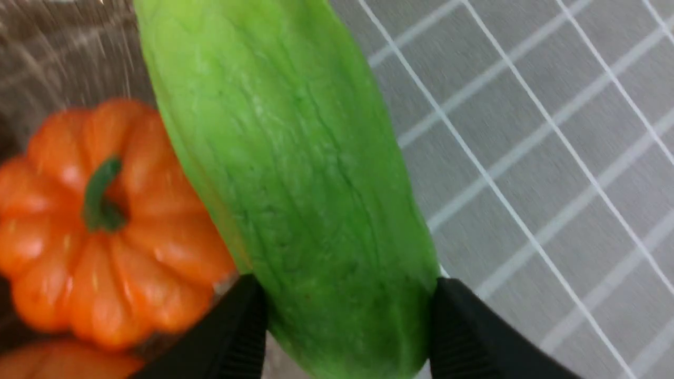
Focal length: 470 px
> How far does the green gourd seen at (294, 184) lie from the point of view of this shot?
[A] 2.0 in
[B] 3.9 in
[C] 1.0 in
[B]
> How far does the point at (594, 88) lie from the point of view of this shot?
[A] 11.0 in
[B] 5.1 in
[A]
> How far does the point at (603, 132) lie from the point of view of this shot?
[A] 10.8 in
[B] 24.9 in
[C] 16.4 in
[A]
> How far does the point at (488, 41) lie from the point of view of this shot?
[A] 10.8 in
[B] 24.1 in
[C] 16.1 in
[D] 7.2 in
[A]
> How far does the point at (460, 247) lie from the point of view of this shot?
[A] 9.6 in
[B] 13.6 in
[A]
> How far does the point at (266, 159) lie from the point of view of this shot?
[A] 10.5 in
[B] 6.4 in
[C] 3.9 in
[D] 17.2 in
[C]
